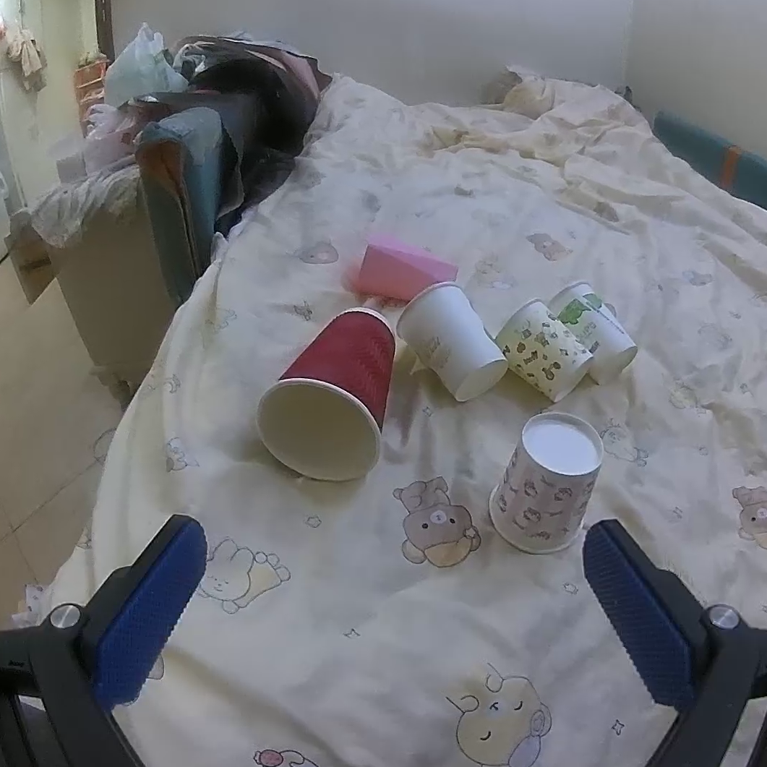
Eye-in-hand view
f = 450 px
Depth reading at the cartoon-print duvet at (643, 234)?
633 mm.
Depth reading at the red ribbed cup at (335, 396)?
266 mm.
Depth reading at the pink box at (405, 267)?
445 mm.
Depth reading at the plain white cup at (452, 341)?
347 mm.
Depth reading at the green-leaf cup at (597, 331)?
371 mm.
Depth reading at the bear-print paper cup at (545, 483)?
242 mm.
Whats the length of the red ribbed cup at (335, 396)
128 mm.
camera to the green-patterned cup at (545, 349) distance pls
351 mm.
